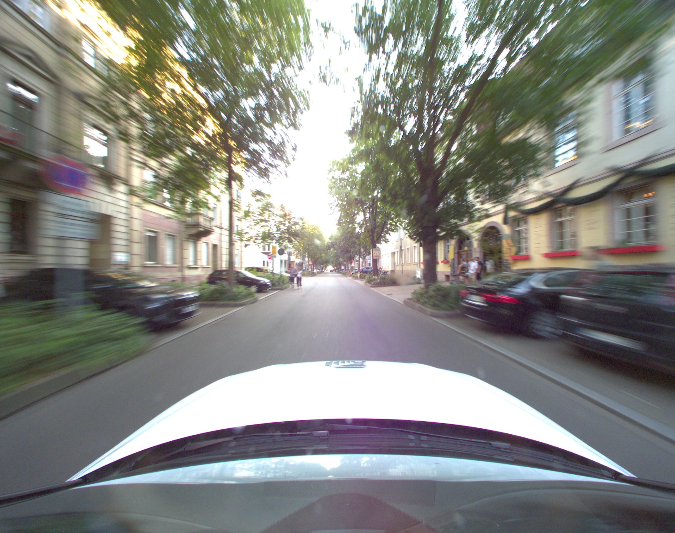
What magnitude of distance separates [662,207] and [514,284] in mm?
6496

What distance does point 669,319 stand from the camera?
9.34ft

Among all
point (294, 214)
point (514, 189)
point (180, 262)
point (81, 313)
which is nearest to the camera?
point (81, 313)

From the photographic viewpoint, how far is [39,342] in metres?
3.60

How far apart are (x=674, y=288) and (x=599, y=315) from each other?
0.74 m

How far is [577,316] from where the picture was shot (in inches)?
148

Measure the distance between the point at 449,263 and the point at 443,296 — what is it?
42.6 ft

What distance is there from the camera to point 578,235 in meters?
9.91

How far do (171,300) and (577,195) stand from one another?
46.7ft

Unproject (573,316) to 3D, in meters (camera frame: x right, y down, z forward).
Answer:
(3.52, 0.77, 3.85)

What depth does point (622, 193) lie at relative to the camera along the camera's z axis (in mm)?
8708

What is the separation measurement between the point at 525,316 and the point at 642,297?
6.21 ft

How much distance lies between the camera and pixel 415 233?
31.3 ft

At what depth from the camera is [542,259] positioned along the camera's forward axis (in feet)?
38.1

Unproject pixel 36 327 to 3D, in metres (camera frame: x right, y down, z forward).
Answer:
(-4.36, 0.88, 3.60)

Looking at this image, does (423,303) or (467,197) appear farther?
(423,303)

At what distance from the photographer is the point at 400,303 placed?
10977 millimetres

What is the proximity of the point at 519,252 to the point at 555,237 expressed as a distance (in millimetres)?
1965

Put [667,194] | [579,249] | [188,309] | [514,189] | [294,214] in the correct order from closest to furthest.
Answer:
[514,189] → [188,309] → [667,194] → [579,249] → [294,214]

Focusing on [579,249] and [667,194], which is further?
[579,249]

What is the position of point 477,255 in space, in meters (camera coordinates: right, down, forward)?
(8.97, -0.59, 16.70)

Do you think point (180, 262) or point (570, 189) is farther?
point (180, 262)

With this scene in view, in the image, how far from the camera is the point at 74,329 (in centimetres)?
403
